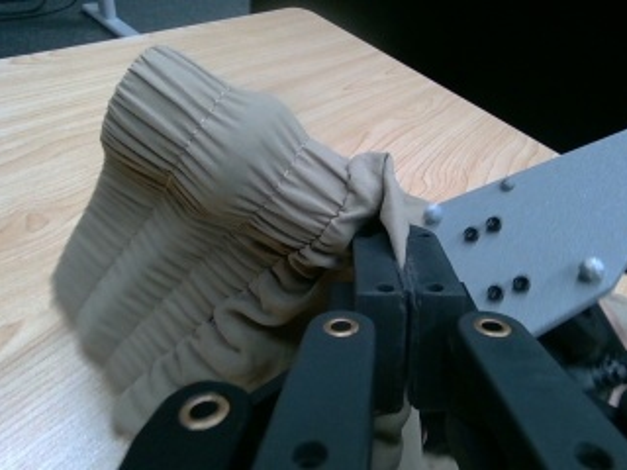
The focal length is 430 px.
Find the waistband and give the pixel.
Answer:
[218, 167]

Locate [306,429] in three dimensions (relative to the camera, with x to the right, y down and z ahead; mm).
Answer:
(-1, 24, 52)

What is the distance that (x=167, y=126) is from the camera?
0.104 meters

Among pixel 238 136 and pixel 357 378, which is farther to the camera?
pixel 238 136

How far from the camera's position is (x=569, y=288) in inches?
3.60

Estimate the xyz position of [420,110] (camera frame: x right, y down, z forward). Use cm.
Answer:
(11.3, -13.1, 44.1)

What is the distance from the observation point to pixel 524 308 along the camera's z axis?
0.311 ft

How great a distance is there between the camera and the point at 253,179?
0.107 m

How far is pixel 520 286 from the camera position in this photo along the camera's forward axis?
0.101 m

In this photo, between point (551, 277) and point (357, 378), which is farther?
point (551, 277)

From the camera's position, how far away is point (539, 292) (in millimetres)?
95

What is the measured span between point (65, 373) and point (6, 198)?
0.126 m

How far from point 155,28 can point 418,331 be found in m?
2.094

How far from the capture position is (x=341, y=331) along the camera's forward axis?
7.3 cm

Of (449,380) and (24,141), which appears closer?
(449,380)

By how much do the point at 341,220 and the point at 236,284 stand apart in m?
0.045

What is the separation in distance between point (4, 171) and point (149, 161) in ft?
0.756

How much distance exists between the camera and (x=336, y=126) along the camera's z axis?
1.283ft
